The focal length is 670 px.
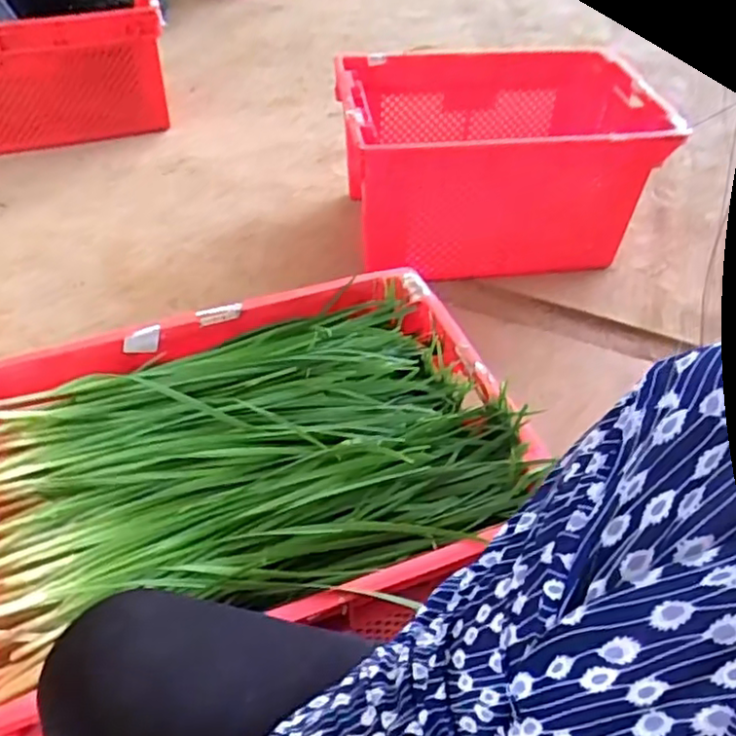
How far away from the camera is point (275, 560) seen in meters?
0.61

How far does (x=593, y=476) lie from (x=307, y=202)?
4.688 feet

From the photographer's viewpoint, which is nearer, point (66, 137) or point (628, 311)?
point (628, 311)

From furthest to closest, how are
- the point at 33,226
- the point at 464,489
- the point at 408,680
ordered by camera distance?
the point at 33,226 → the point at 464,489 → the point at 408,680

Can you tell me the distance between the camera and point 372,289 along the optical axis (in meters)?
0.89

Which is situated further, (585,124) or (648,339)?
(585,124)

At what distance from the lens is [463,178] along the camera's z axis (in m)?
1.19

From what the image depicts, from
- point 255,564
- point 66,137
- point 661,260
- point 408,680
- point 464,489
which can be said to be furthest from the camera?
point 66,137

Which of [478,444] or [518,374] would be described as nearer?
[478,444]

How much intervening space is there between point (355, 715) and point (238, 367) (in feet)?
1.56

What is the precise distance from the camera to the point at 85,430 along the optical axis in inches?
29.33

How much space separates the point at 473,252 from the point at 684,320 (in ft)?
1.45

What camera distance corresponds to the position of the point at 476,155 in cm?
114.3

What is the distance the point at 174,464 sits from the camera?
694 millimetres

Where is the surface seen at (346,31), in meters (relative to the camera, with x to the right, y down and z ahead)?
(-0.072, -1.103, 2.205)

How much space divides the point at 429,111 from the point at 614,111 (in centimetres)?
38.2

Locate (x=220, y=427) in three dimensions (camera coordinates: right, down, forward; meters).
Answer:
(-0.158, 0.064, 0.720)

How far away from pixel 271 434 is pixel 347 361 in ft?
0.42

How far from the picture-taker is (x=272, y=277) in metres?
1.51

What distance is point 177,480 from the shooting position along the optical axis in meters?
0.68

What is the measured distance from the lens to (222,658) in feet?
1.45

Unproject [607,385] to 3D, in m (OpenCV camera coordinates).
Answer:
(0.417, 0.030, 1.173)

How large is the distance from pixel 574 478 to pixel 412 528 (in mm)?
381
